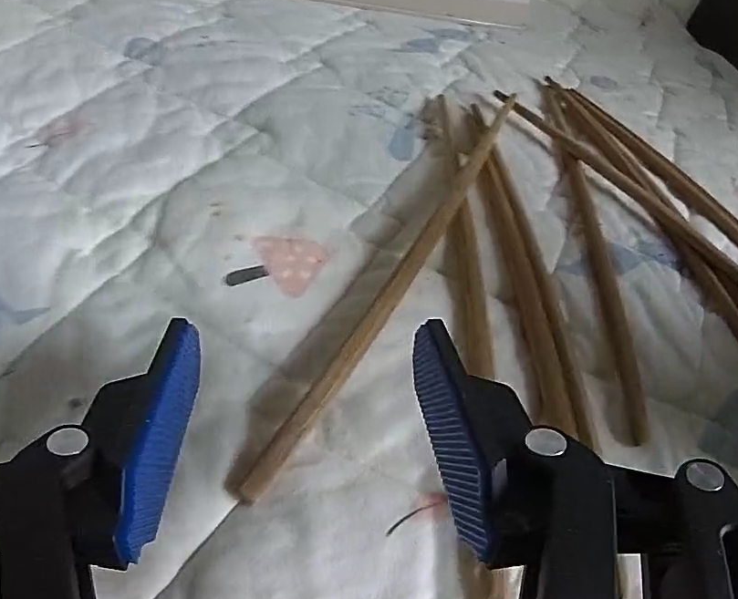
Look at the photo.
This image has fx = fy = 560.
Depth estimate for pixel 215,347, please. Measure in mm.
159
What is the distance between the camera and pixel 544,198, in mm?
245
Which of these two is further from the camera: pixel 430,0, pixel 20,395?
pixel 430,0
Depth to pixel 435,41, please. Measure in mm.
336
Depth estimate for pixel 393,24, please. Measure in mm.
342
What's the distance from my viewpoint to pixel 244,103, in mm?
241
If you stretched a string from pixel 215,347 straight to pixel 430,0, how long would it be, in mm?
313
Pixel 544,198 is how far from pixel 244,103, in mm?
144
